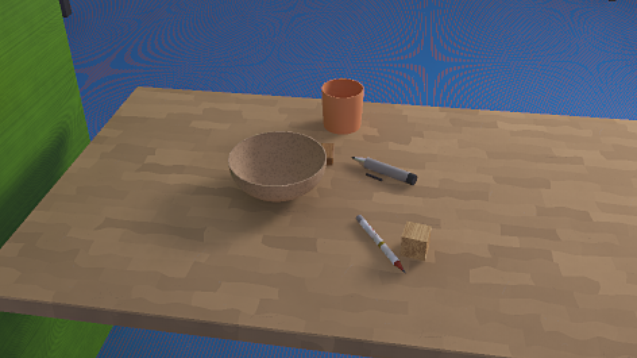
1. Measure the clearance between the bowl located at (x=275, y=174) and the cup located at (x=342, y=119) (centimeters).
11.0
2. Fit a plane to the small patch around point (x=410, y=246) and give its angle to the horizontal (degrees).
89
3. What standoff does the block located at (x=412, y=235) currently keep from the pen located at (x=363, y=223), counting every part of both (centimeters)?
1.0
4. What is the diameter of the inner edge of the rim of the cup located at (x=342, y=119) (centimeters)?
7.3
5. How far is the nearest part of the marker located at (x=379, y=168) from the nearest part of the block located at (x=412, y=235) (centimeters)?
12.8
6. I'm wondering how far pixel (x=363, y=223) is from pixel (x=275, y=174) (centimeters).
19.0
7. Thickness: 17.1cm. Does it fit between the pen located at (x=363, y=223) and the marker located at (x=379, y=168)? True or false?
False.
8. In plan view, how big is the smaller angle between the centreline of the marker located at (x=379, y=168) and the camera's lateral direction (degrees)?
34
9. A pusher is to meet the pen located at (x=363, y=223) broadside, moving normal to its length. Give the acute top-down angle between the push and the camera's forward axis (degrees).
64
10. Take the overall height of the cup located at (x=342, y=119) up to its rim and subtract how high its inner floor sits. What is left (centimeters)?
7.5
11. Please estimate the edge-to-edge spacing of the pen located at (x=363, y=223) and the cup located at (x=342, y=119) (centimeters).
24.0
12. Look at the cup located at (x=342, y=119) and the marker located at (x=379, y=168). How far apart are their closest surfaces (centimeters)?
8.7
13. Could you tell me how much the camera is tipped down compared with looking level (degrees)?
36
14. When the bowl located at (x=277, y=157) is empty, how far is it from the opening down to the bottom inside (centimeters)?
5.7
